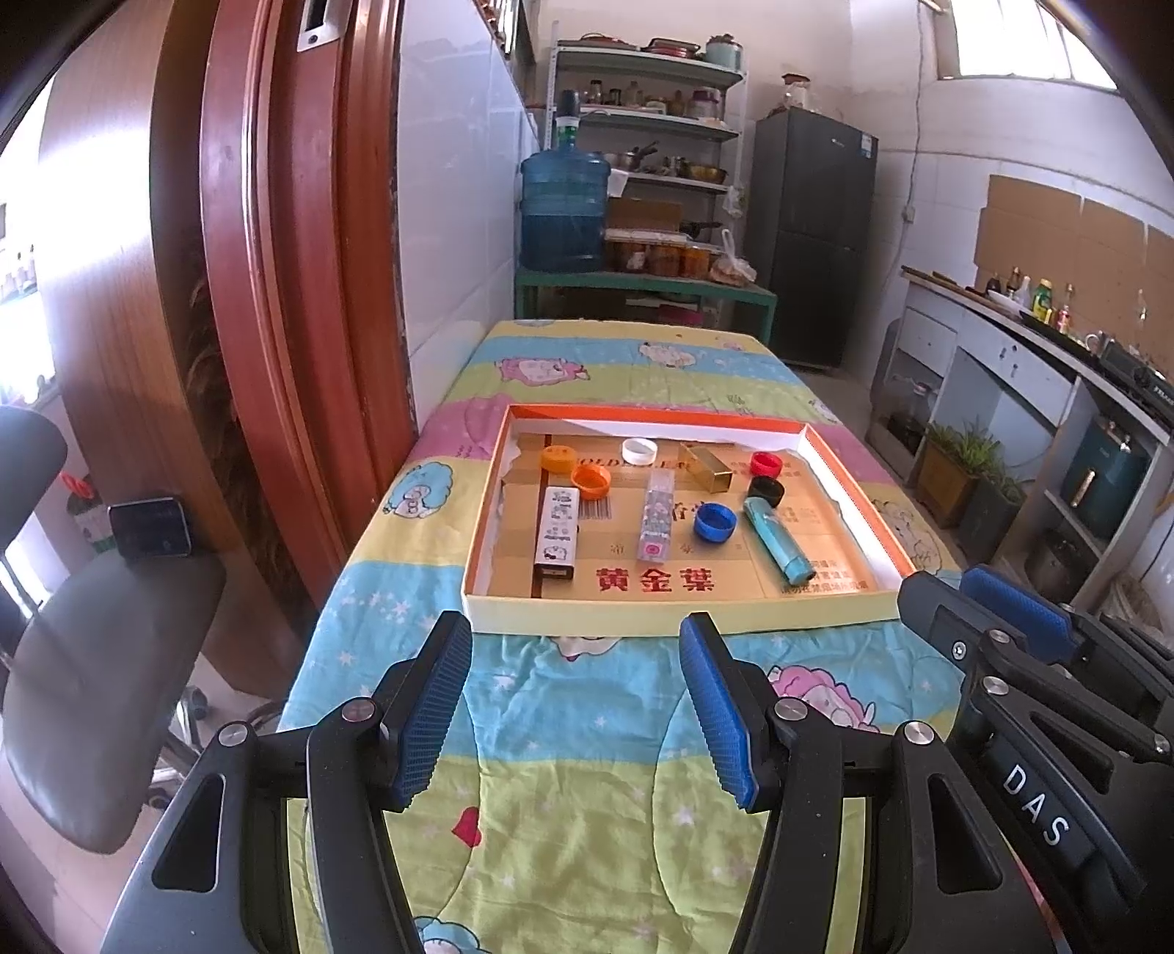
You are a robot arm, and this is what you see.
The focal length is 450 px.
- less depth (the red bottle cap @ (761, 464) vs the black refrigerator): The red bottle cap
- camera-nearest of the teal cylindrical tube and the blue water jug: The teal cylindrical tube
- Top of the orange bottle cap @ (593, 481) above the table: 0.7 inches
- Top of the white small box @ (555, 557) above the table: 0.7 inches
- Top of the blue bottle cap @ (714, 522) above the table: 0.7 inches
